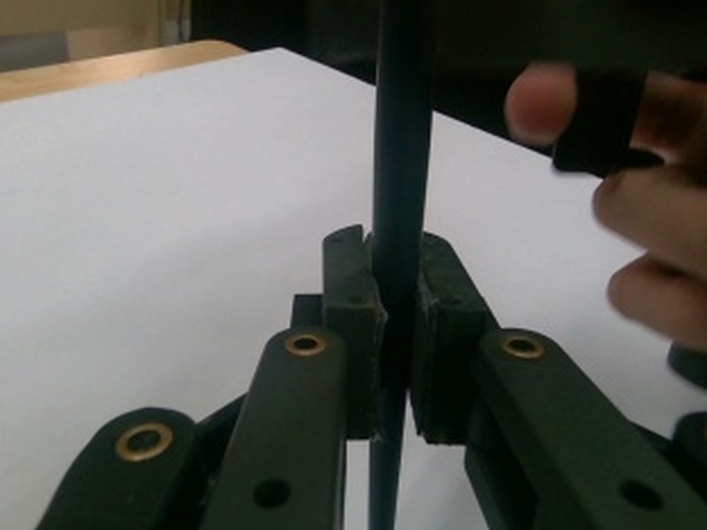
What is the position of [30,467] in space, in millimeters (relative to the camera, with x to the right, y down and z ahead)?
(-108, 68, 159)

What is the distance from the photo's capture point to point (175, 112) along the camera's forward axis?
385mm

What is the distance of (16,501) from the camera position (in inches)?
5.92

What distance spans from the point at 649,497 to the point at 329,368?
0.125ft

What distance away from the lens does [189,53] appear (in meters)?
0.548

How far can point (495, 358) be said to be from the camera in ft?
0.234

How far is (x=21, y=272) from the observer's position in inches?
8.80

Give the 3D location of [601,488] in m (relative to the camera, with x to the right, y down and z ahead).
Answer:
(0.024, 0.022, 0.049)

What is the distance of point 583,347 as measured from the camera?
10.58 inches

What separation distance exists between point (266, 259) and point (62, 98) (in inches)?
9.31

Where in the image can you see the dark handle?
(402,164)

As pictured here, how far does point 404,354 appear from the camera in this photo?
0.090m

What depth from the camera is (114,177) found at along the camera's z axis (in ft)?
0.980

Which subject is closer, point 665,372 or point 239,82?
point 665,372

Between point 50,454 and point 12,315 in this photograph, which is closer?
point 50,454

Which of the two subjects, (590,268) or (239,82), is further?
(239,82)

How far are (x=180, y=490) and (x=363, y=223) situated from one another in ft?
0.900

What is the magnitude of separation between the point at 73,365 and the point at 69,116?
23.4 centimetres
